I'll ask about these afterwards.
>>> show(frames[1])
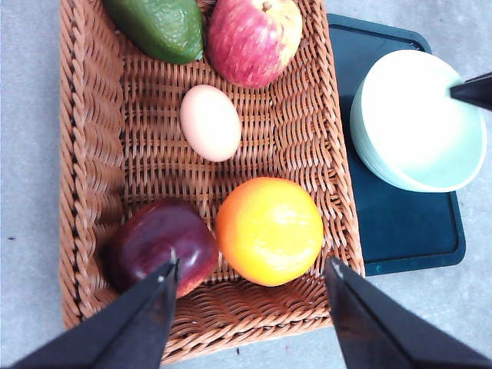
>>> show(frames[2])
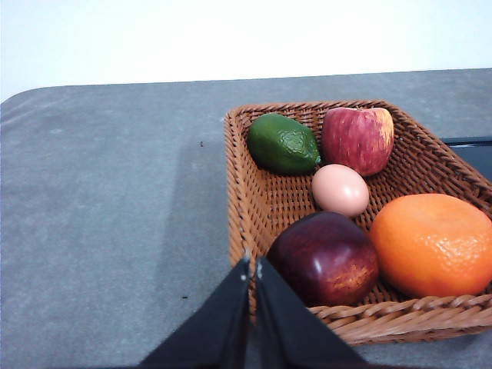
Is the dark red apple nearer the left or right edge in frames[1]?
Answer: Left
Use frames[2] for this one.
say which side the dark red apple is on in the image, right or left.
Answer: Right
